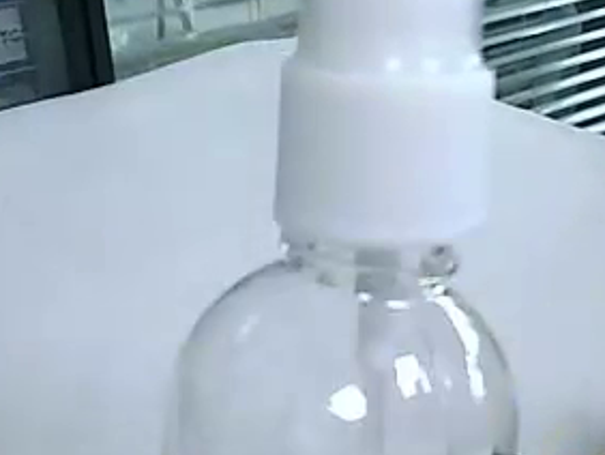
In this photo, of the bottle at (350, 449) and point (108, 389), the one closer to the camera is the bottle at (350, 449).
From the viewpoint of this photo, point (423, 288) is 104 millimeters away.
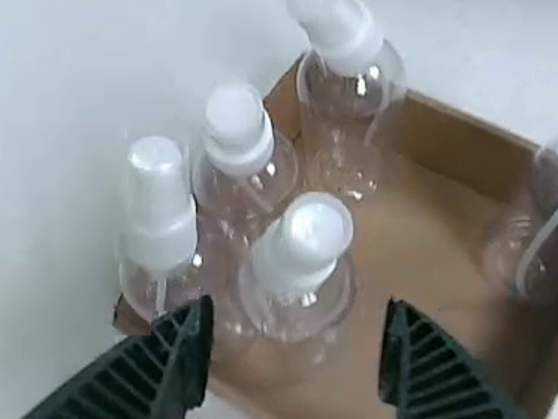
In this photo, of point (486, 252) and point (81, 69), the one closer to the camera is point (486, 252).
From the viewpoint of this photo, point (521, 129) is 332 millimeters away.
